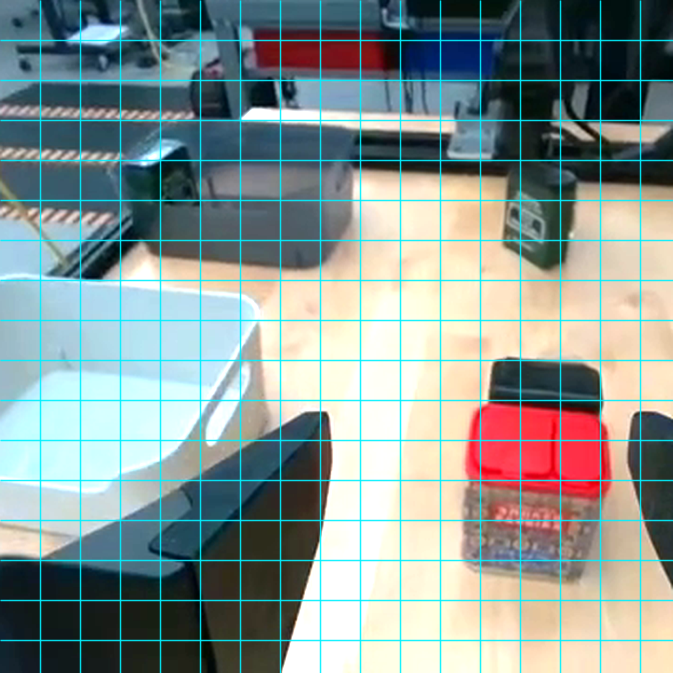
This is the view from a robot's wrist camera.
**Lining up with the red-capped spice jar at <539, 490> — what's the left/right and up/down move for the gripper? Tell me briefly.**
Approximately 4.1 cm to the right and 9.8 cm down.

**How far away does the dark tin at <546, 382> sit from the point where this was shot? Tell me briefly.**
Somewhere near 31.0 cm.

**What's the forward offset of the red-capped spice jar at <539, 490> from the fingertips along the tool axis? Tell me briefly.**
Approximately 13.4 cm.

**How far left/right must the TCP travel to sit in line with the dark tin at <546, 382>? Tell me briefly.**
About 5.3 cm to the right.

